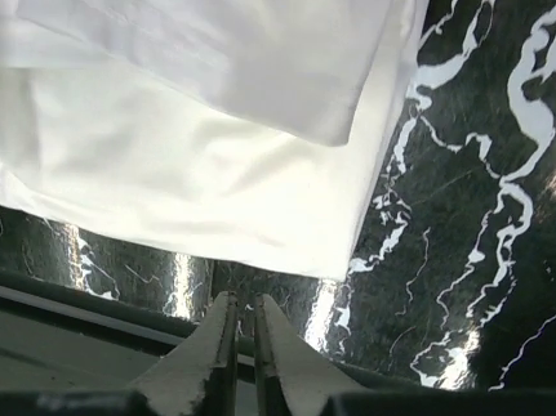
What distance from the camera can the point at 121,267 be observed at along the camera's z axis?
0.987ft

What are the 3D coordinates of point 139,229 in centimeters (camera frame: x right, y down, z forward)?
(-7.0, 1.1, 25.0)

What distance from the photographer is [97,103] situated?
0.221 metres

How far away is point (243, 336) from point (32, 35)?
204 millimetres

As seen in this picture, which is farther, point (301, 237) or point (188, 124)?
point (301, 237)

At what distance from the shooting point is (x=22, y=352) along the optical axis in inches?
14.63

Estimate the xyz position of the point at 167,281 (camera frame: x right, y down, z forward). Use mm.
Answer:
(-67, 44, 299)

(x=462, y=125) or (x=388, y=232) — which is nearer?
(x=462, y=125)

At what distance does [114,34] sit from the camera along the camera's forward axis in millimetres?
161

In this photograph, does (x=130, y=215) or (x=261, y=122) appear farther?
(x=130, y=215)

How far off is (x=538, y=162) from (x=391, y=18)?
9.4 cm

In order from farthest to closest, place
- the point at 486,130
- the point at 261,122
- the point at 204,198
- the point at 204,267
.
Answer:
the point at 204,267
the point at 204,198
the point at 486,130
the point at 261,122

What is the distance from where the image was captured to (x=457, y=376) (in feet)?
0.961

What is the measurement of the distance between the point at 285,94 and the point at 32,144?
147mm

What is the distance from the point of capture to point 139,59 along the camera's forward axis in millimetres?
168

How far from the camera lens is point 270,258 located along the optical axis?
0.837 ft

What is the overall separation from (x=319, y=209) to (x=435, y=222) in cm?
5.6

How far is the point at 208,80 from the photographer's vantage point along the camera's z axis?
0.570ft

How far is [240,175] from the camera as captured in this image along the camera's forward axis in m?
0.228

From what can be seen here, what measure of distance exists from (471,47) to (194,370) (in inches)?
6.48

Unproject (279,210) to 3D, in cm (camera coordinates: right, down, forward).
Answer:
(0.0, 0.1, 23.5)

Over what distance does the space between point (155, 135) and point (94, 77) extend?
0.035 meters

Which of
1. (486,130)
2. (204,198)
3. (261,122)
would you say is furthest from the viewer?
(204,198)
